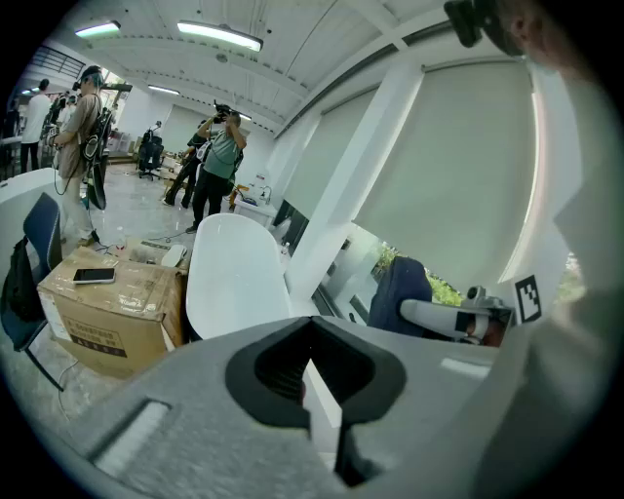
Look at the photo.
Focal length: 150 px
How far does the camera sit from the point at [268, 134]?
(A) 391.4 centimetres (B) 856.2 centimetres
A

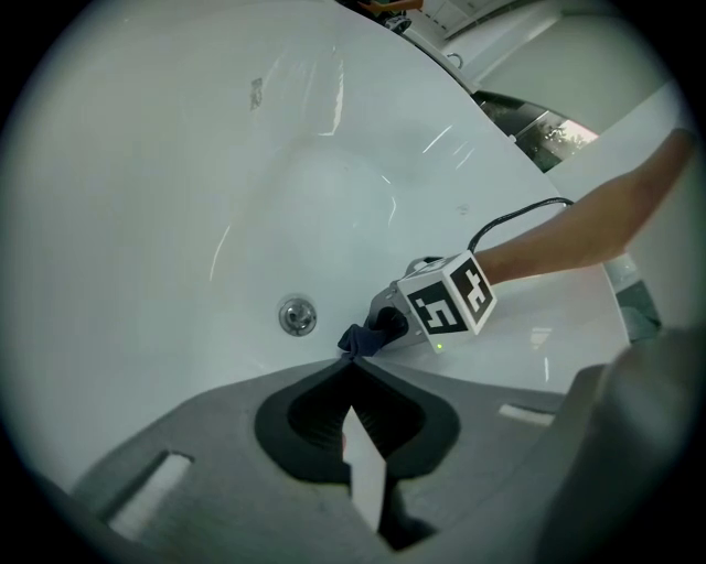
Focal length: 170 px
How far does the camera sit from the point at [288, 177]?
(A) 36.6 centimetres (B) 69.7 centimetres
A

